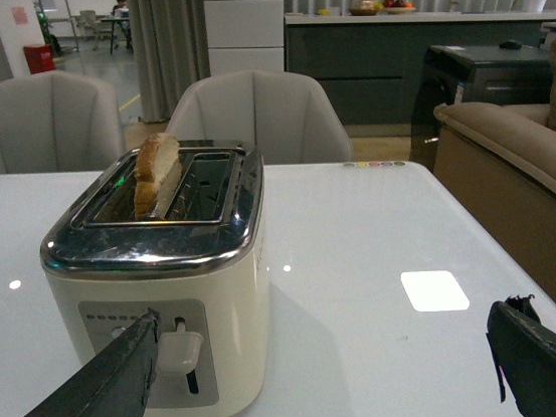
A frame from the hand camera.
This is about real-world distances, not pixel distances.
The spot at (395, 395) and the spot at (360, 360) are 5.0 cm apart.
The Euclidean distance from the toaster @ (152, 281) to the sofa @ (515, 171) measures 127.8 cm.
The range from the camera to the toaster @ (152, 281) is 24.3 cm.
